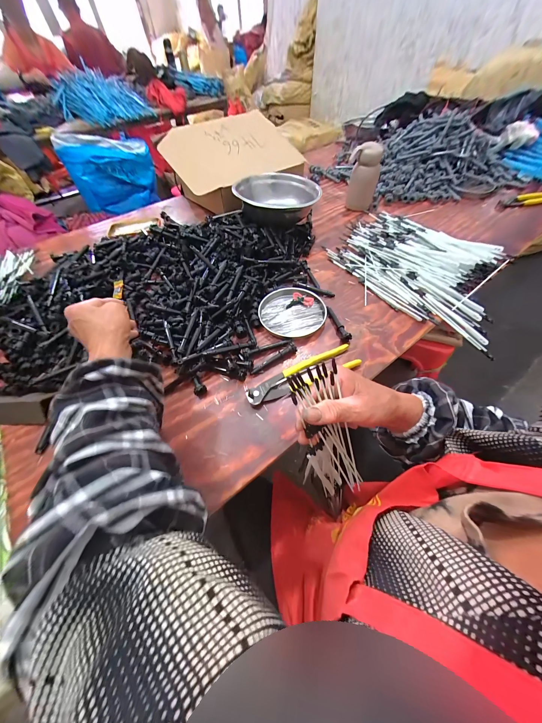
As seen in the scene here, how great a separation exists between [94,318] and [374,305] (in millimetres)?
490

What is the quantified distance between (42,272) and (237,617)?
33.61 inches

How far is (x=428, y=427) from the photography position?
265 millimetres

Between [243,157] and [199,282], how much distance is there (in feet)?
1.746

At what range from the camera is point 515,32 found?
1.148 metres

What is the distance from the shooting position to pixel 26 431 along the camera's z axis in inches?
14.22

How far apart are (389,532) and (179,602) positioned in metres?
0.160

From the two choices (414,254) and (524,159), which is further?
(524,159)

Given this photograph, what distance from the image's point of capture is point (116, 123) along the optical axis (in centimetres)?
130.2

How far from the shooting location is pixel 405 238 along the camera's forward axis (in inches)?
20.88

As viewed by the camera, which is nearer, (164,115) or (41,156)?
(41,156)

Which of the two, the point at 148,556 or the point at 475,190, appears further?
the point at 475,190

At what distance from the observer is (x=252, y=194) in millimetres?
632

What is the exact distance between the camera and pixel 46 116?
130.0 cm

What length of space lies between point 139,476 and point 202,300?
0.348 m

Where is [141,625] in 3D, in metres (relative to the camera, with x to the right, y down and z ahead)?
(-0.063, 0.128, 0.111)

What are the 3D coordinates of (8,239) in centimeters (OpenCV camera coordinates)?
(-131.1, -60.9, 113.5)

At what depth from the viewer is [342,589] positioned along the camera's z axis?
0.565ft

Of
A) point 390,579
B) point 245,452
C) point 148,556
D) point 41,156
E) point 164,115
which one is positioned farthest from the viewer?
point 164,115

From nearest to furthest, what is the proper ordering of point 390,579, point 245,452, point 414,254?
point 390,579, point 245,452, point 414,254

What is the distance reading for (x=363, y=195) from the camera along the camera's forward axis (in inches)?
26.64

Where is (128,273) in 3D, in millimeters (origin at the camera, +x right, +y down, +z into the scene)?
(-341, -210, 543)

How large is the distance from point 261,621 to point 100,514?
0.376 feet
